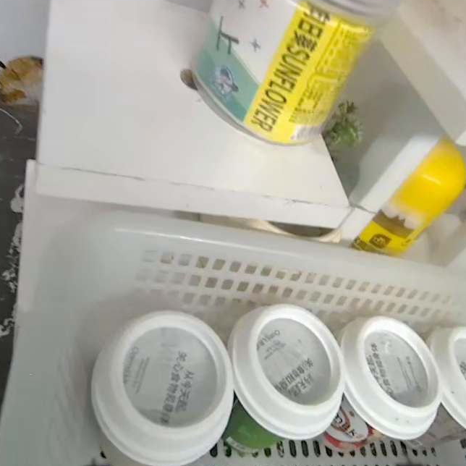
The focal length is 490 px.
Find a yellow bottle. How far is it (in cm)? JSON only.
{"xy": [434, 185], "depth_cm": 37.8}
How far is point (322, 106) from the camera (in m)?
0.247
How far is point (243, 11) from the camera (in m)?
0.222
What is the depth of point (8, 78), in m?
0.426
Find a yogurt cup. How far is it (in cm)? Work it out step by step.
Position in the image: (164, 381)
Edges: (92, 401), (232, 378)
Span in the image = sqrt((232 - 92)^2 + (401 - 378)^2) = 142 px
Actual span ≈ 6.7 cm
Distance = focal length * actual span / span in the image = 490 * 6.7 / 142 = 23.1 cm
